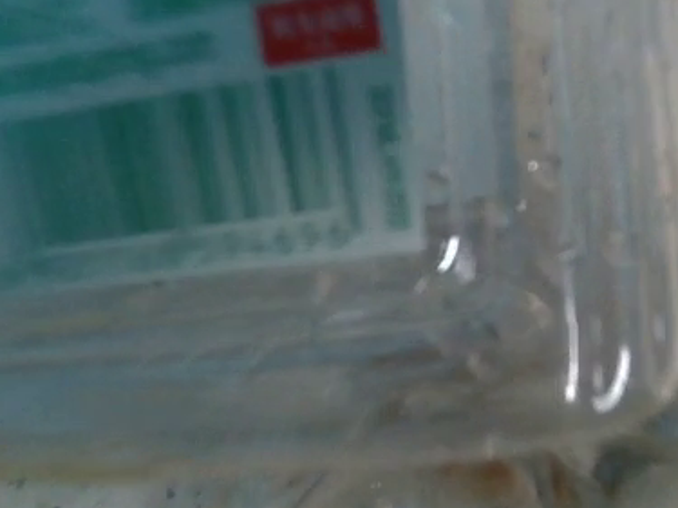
Q1. What's the straight distance from the surface at x=474, y=443 over to the surface at x=472, y=458 (inches)?
A1. 0.1

Q2. How far apart are the surface at x=514, y=179 and the surface at x=659, y=404 in real space, point to point (inches)?
A2. 1.5

Q3. Checking: how far is the surface at x=525, y=248 from my camera right now (inches)?
A3. 3.7

Q4. Based on this photo, what's the distance between the surface at x=226, y=310 and the surface at x=604, y=442 (inches)?
A4. 2.3

Q5. Guess how far the surface at x=472, y=458 is from the lens. I need it in inches.
A5. 4.1

Q6. The surface at x=659, y=404: more than 7 in from the lens or not? Write 1 for yes and 0 for no.
A6. 0

Q7. what depth is the surface at x=514, y=179 at
I need it in inches.
A7. 3.7

